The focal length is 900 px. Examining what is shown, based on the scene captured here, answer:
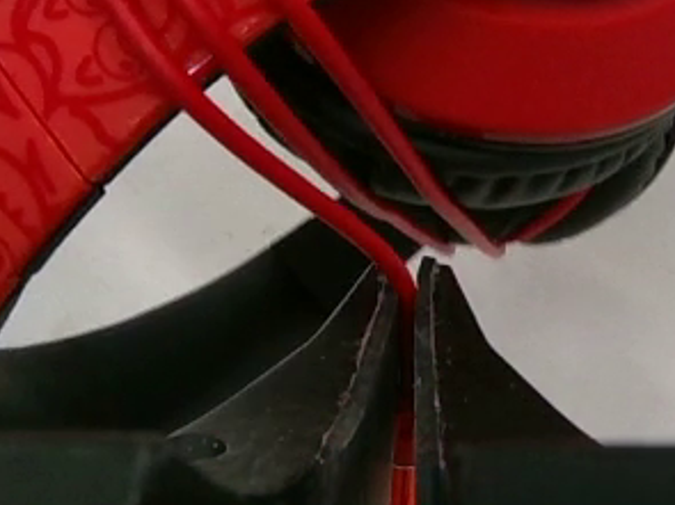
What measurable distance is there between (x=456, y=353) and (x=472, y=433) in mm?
23

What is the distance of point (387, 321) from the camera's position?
0.115 m

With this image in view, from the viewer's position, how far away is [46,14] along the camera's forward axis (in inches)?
4.09

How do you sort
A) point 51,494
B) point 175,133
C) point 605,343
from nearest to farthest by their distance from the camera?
point 51,494, point 605,343, point 175,133

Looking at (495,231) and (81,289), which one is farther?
(81,289)

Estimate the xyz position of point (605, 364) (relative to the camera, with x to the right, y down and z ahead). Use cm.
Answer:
(10.1, 4.2, 33.1)

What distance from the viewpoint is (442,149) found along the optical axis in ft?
0.382

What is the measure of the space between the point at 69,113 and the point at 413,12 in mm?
42

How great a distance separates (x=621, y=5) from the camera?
0.354 feet

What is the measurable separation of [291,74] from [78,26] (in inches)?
0.98

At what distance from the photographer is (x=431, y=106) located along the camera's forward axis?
11.1 cm

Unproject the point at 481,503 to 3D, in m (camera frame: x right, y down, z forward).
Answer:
(0.005, 0.009, 0.032)

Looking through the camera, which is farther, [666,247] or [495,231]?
[666,247]

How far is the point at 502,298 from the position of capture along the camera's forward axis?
359 mm

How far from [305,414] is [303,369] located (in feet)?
0.045

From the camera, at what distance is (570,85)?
0.358 ft

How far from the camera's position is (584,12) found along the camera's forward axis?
0.352 feet
